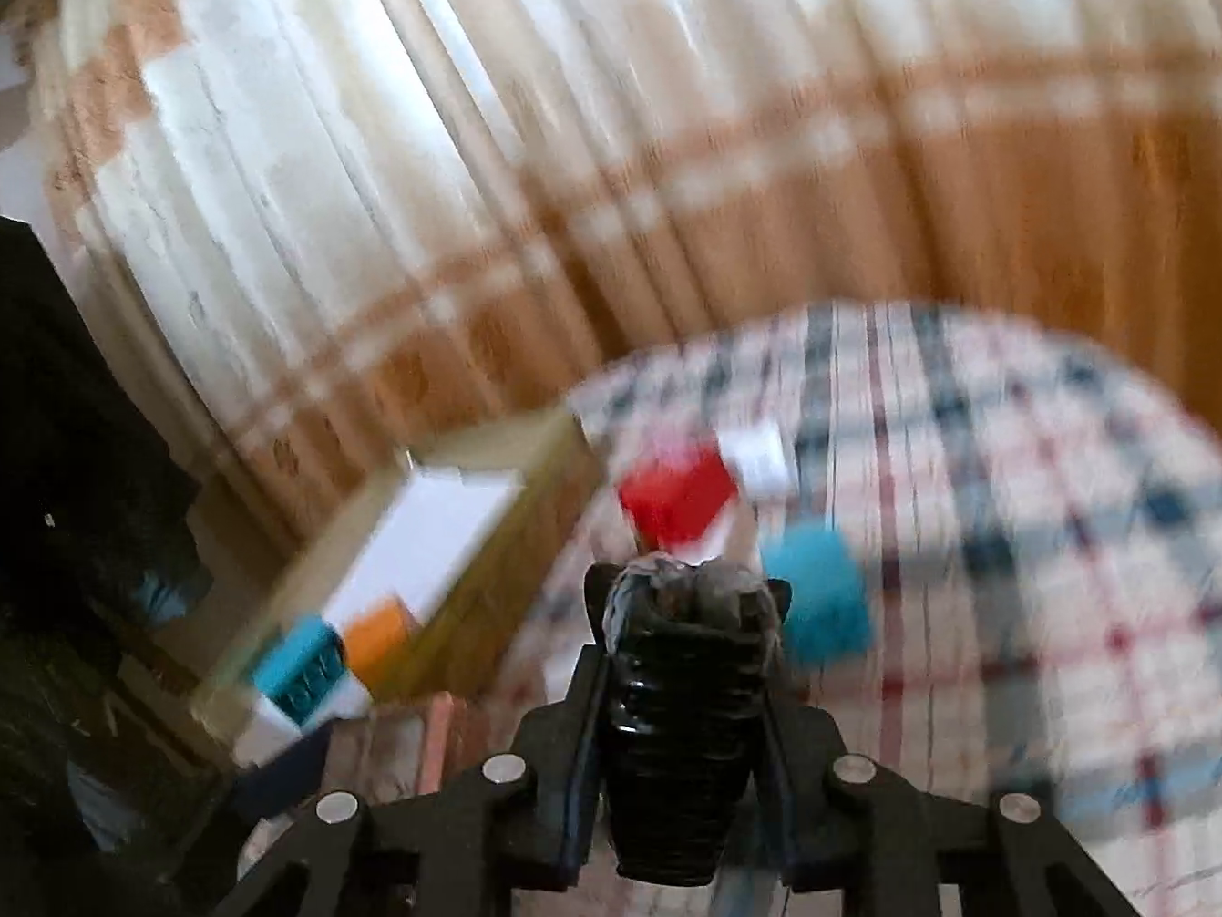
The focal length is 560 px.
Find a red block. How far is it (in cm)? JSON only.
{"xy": [673, 495], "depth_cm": 22.6}
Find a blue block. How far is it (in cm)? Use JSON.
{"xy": [826, 627], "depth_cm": 18.4}
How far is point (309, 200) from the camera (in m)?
0.537
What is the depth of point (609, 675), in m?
0.105
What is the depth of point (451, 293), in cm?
55.7
